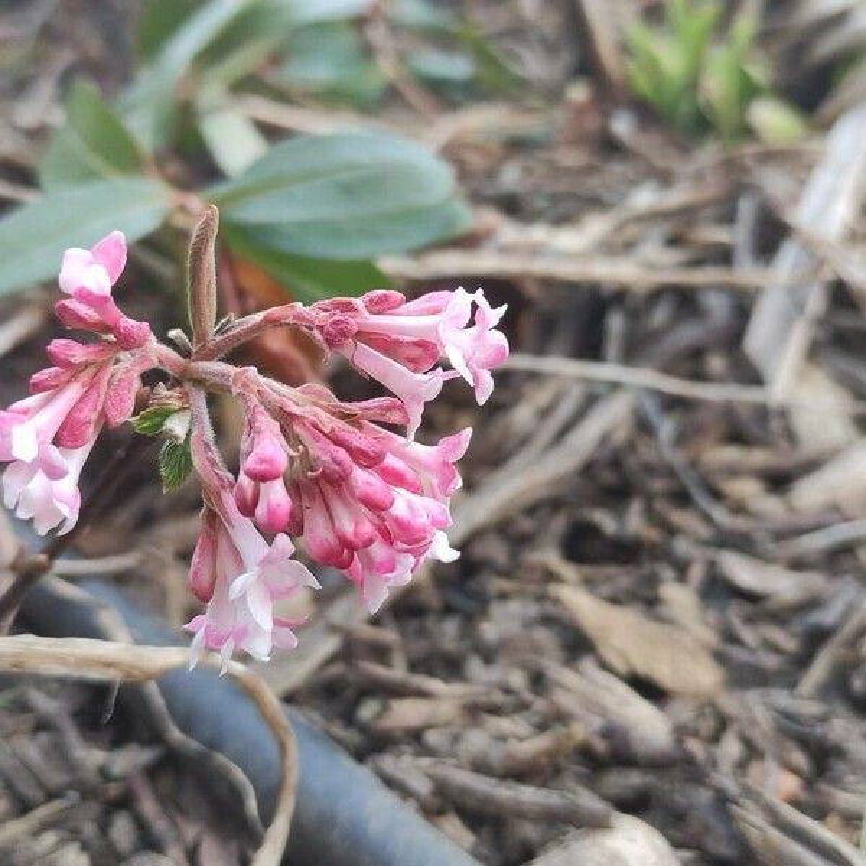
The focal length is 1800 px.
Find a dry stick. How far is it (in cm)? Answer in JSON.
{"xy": [569, 269], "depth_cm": 48.3}
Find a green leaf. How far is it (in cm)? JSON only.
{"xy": [344, 197], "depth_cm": 42.0}
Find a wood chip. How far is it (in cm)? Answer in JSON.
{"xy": [644, 645], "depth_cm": 38.4}
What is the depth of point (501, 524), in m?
0.433
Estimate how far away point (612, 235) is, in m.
0.521
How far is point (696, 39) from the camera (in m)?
0.587
